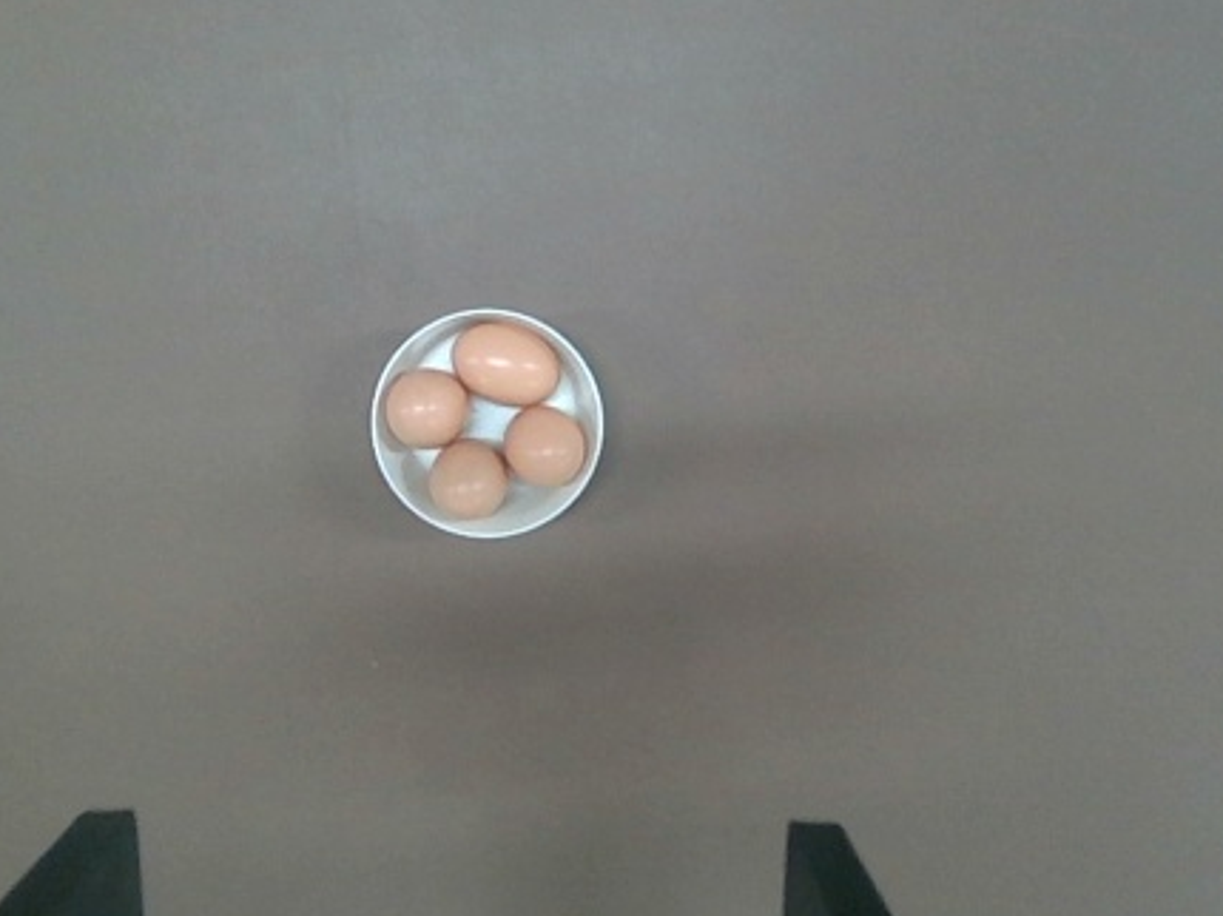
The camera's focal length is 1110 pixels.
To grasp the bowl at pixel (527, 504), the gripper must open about 120 millimetres.
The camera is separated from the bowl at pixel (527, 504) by 585 millimetres.
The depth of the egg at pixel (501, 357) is 565 millimetres.
